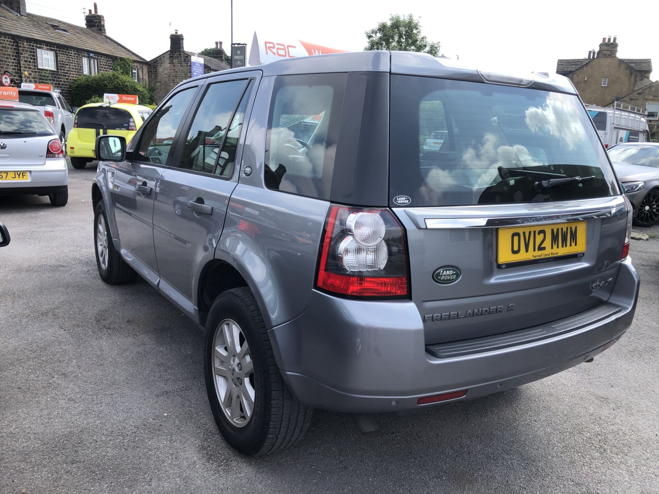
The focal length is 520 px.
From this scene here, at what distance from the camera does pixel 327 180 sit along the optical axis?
6.55 ft

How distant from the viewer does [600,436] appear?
275cm

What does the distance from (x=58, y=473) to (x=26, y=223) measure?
20.7ft

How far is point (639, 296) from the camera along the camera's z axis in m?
5.32

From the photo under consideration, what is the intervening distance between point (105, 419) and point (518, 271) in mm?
2181

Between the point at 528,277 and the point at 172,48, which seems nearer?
the point at 528,277

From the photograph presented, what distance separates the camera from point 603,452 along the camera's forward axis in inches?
103

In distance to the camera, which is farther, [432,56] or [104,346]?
[104,346]

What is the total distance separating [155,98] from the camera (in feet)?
145

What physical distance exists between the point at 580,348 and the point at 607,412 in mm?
987

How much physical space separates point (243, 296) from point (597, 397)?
229 cm

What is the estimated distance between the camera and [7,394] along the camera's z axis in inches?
116

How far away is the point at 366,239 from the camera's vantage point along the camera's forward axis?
1857mm

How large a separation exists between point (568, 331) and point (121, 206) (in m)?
3.31

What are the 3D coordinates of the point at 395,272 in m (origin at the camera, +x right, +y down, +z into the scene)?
(0.24, 0.09, 1.87)

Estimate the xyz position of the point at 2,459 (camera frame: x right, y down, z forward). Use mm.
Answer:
(-1488, 969, 2379)

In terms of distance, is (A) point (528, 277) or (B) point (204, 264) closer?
(A) point (528, 277)

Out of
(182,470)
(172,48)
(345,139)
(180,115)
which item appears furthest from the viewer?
(172,48)

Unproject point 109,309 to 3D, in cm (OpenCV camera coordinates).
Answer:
(-180, 51, 428)

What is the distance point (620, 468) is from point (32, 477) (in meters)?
2.68

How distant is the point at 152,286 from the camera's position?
3574 millimetres

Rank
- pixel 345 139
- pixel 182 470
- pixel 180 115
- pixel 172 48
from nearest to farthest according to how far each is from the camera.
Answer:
pixel 345 139 → pixel 182 470 → pixel 180 115 → pixel 172 48

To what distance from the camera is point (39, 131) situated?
8359 mm
